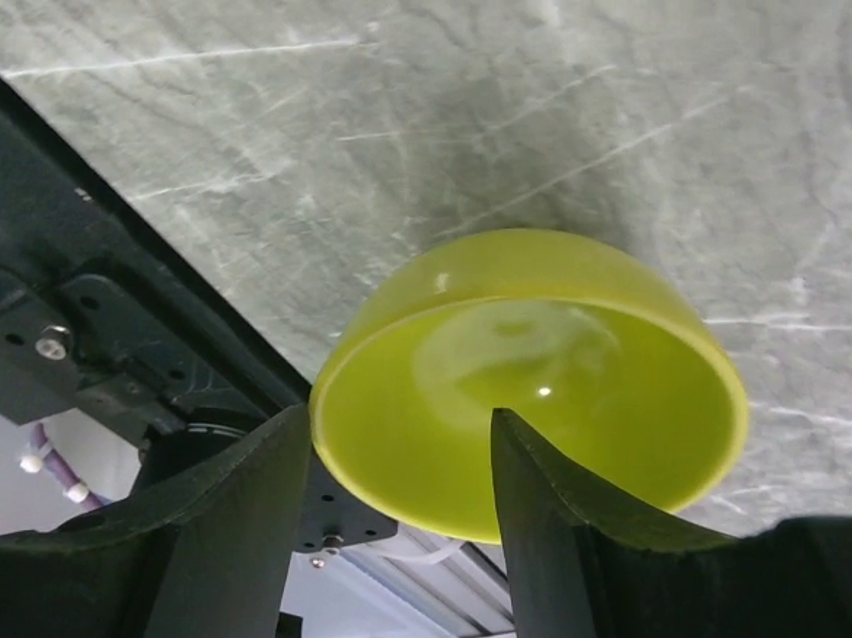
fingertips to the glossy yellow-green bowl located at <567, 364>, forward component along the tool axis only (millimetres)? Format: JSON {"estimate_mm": 40}
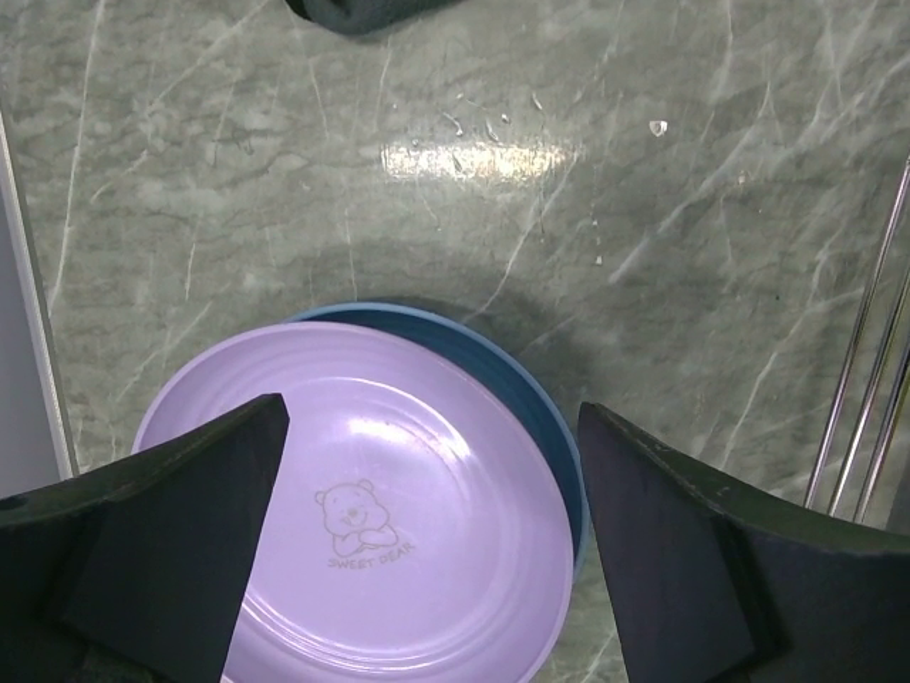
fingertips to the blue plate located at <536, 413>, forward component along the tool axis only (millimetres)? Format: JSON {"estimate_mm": 50}
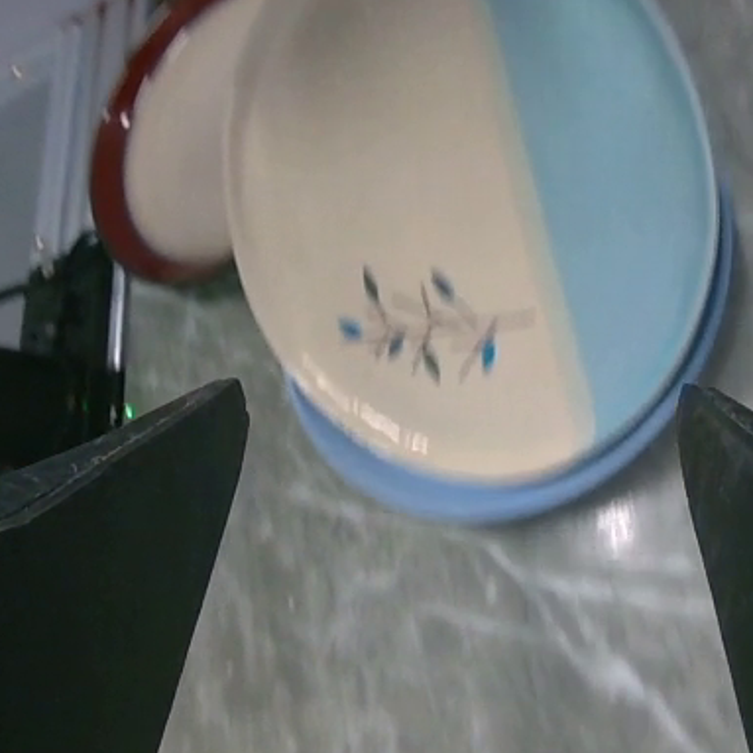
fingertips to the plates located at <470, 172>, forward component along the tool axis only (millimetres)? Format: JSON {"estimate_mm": 133}
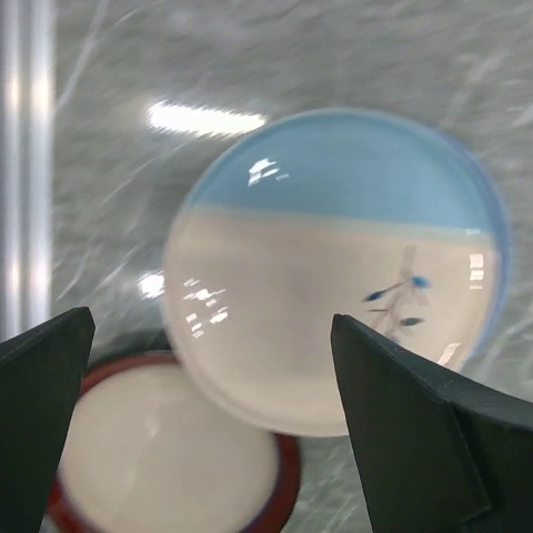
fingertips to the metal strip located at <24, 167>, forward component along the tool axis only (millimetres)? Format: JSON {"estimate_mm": 161}
